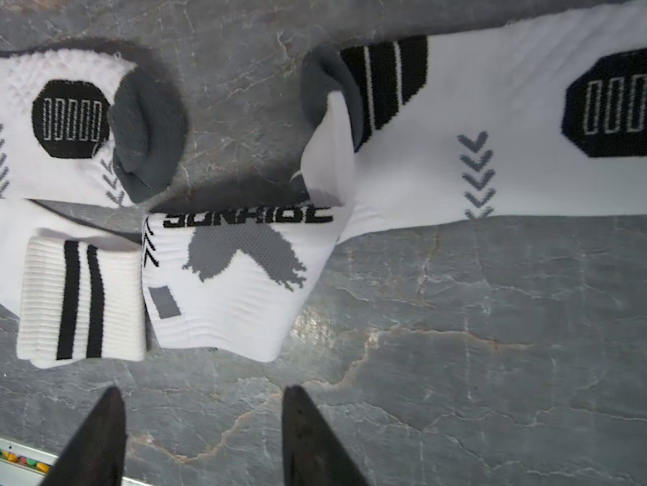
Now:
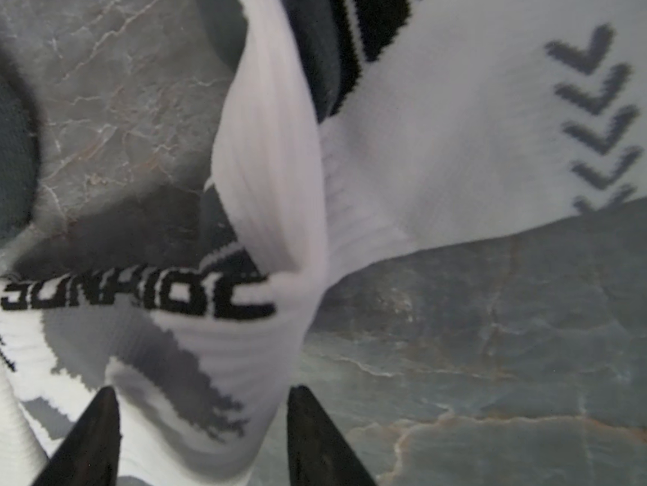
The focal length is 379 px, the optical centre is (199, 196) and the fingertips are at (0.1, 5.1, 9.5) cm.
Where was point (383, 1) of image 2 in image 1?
[386, 103]
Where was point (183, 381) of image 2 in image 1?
[278, 257]
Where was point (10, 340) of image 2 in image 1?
[160, 247]
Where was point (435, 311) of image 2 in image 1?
[395, 265]
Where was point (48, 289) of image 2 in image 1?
[199, 216]
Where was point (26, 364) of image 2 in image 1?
[167, 262]
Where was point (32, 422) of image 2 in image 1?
[150, 306]
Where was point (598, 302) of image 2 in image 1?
[477, 269]
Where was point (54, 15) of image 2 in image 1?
[209, 74]
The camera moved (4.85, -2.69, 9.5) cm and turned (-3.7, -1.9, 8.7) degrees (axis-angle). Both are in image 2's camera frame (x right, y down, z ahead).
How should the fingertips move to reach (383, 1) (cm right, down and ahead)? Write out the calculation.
Same point in image 1: (386, 103)
Lens distortion: small
Without the rotation = (386, 103) rotated by (3.7, 1.9, -8.7) degrees = (387, 45)
Disparity in y = 45 − 1 = 44 px
Pixels from centre = 45 − 196 = -151 px
Depth = (focal length × move down − pixels from centre × move ahead) / disparity = (379 × (-2.69) − (-151) × 9.5) / 44 = (-1019.51 − (-1434.5)) / 44 = 414.99 / 44 = 9.4 cm
Right of the camera ≈ 4.5 cm
Down from the camera ≈ -4.4 cm
Offset = (right, down, depth) − fingertips = (4.5, -4.4, 9.4) − (0.1, 5.1, 9.5) = (4.4, -9.5, -0.1) cm
Would closing now pinch that exact spot? no
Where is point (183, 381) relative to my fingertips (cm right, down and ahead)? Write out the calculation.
Same point in image 1: (278, 257)
Lens distortion: small
Without the rotation = (278, 257) rotated by (3.7, 1.9, -8.7) degrees = (297, 219)
Disparity in y = 219 − 381 = -162 px
Pixels from centre = 219 − 196 = 23 px
Depth = (focal length × move down − pixels from centre × move ahead) / disparity = (379 × (-2.69) − 23 × 9.5) / (-162) = (-1019.51 − 218.5) / (-162) = -1238.01 / (-162) = 7.6 cm
Right of the camera ≈ -0.3 cm
Down from the camera ≈ 3.5 cm
Offset = (right, down, depth) − fingertips = (-0.3, 3.5, 7.6) − (0.1, 5.1, 9.5) = (-0.4, -1.6, -1.9) cm
Would closing now pinch that exact spot? no
